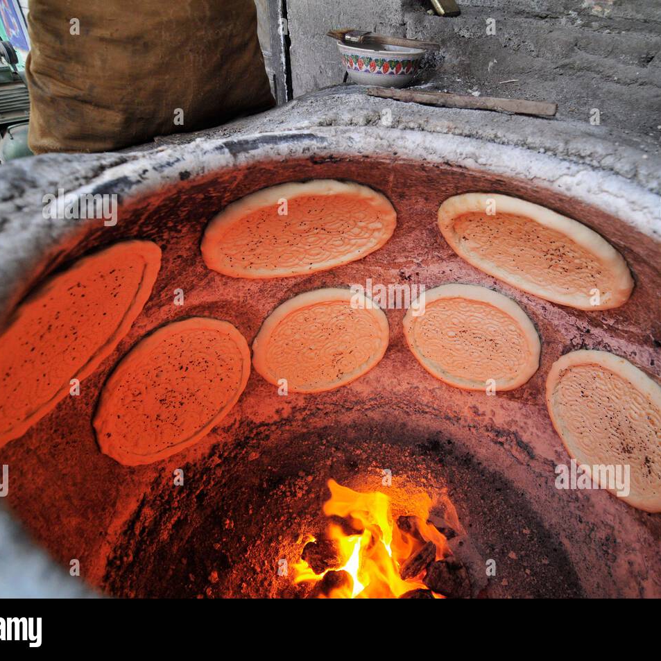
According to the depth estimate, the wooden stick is 103.6 cm from the camera.
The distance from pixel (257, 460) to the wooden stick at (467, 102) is 99.1 cm.
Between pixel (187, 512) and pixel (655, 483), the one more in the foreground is pixel (655, 483).
